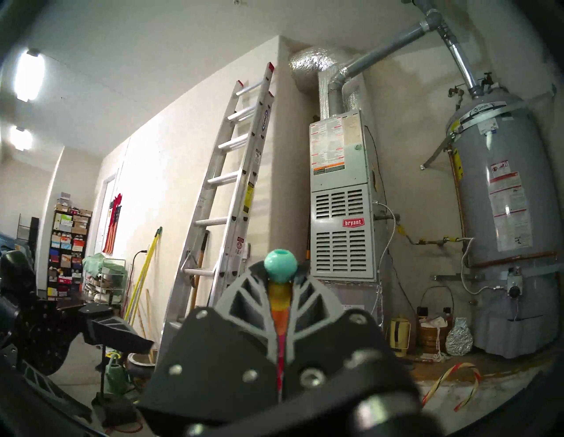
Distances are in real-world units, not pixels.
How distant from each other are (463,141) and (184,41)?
2.512 metres

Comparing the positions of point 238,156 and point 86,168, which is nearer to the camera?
point 238,156

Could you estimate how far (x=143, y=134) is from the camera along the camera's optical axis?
2.965 metres

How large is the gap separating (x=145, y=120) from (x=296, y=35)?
248.2 cm

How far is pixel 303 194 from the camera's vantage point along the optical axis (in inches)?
72.52

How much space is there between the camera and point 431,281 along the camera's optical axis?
1446 mm

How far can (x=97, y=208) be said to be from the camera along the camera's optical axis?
135.76 inches

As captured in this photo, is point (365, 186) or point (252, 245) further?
point (252, 245)

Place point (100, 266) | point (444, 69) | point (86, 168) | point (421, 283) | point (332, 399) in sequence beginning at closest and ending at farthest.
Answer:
point (332, 399) < point (421, 283) < point (444, 69) < point (100, 266) < point (86, 168)

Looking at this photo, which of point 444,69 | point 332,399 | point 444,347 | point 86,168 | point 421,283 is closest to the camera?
point 332,399

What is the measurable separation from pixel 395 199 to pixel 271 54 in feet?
5.544

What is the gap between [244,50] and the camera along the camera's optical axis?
1984 millimetres

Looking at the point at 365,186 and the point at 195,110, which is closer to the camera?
the point at 365,186

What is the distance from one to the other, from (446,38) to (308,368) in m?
2.158

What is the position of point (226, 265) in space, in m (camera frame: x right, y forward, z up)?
(-0.268, 1.082, -0.264)

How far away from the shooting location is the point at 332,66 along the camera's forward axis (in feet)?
5.590

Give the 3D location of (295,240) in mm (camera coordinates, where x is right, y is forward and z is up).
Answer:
(129, 1654, -205)

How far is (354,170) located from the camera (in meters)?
1.198

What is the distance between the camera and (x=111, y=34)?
5.196ft

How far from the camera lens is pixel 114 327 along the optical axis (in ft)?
0.592

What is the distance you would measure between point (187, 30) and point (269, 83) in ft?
3.375

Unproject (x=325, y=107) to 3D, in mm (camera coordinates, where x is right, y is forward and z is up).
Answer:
(355, 1555, 800)

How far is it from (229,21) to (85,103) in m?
2.451
